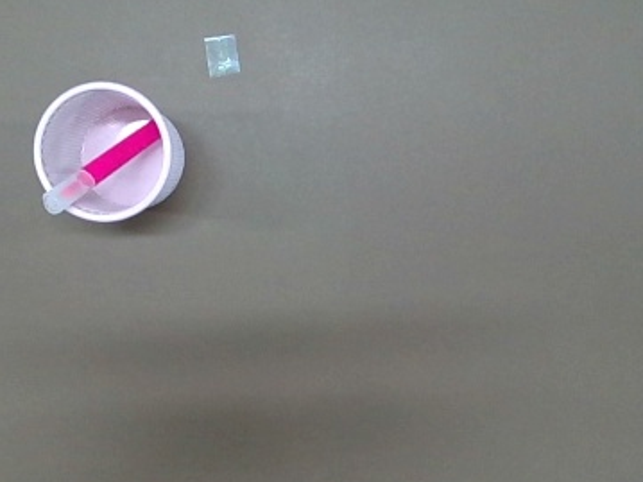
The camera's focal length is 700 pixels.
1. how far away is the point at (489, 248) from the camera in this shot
55.8 cm
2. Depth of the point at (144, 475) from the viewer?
56.2 cm
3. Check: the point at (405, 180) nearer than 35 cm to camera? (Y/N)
N
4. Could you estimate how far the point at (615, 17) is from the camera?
54.1 cm
